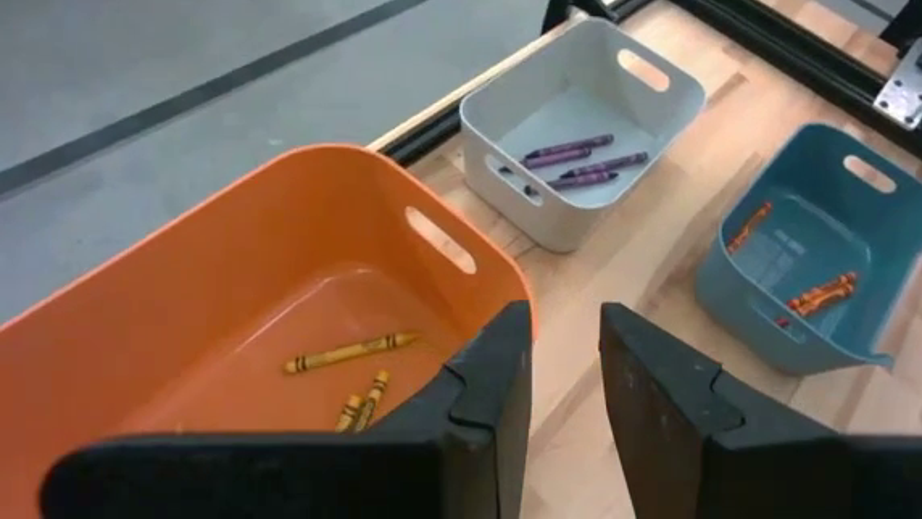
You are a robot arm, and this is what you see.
### In gripper coordinates, how is the white bin @ [645, 84] offset from the fingertips?
107 mm right, 20 mm up and 419 mm forward

### Tell me the distance from the viewpoint to the orange bin @ [210, 260].
302 mm

### Sideways, where's the orange bin @ [210, 260] compared to the fingertips?
192 mm left

